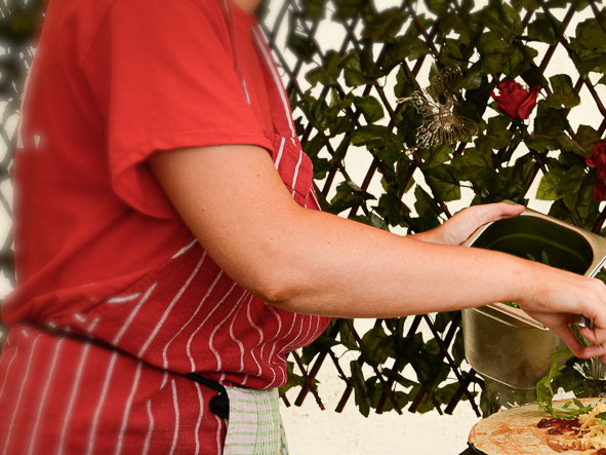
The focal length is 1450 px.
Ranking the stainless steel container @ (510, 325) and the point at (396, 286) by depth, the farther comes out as the stainless steel container @ (510, 325).
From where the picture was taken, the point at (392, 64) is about 2.21 meters away.
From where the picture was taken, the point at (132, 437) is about 1.35 meters away.
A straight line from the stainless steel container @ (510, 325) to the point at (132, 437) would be 0.41 meters long.
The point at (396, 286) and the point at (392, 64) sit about 1.02 meters from each other.
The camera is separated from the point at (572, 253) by 1.58 meters.
